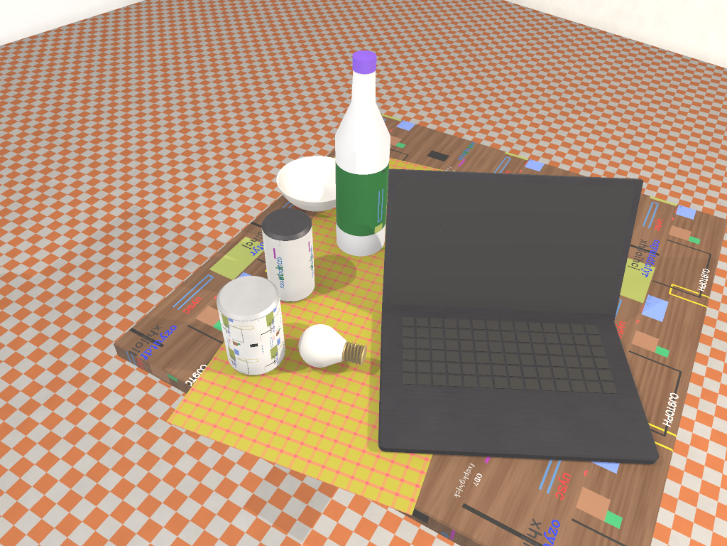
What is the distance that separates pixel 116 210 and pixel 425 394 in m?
1.57

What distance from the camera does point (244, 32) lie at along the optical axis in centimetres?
303.1

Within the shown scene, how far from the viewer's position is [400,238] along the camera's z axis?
0.82 metres

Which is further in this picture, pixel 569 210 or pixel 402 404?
pixel 569 210

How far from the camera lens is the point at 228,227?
1960 mm

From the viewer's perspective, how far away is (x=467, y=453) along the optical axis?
0.70 meters

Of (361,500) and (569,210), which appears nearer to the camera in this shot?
(569,210)

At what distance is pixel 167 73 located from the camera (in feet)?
8.87

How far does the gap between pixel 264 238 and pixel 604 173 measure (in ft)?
5.72

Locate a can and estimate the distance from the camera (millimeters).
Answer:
(289,253), 811 millimeters

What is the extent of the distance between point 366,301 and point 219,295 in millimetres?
230

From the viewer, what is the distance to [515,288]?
837mm

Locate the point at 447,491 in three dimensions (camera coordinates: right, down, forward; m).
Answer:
(0.092, 0.239, 0.680)

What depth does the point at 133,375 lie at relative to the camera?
5.061 ft

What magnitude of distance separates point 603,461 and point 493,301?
0.24 meters

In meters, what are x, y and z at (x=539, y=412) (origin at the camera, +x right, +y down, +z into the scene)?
(0.209, 0.166, 0.741)

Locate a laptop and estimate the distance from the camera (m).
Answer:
[508,318], 0.850 m

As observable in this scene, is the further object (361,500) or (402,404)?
(361,500)

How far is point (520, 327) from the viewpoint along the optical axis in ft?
2.75
